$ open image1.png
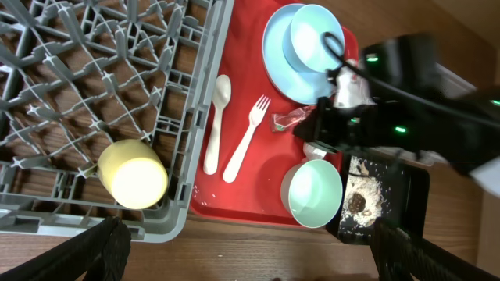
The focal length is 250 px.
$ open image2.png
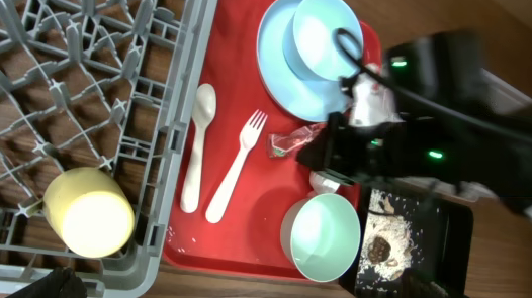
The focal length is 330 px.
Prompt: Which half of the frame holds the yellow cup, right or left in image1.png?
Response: left

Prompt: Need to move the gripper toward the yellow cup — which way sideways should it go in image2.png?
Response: left

